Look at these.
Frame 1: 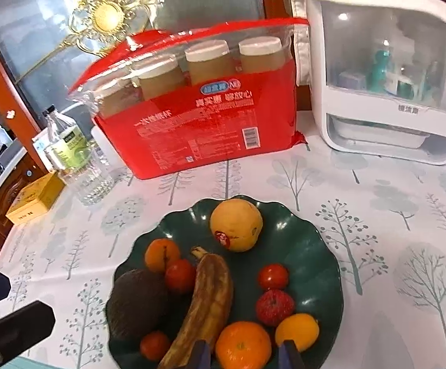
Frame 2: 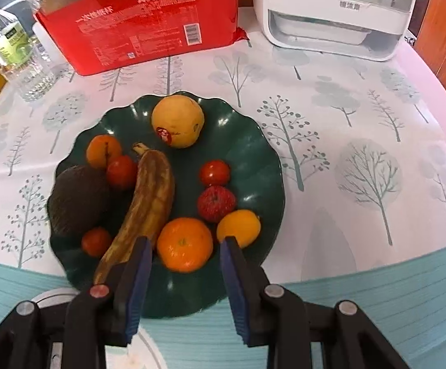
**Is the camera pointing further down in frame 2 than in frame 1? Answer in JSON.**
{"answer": "yes"}

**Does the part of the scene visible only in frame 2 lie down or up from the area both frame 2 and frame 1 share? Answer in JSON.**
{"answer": "down"}

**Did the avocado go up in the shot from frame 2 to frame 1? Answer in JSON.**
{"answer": "no"}

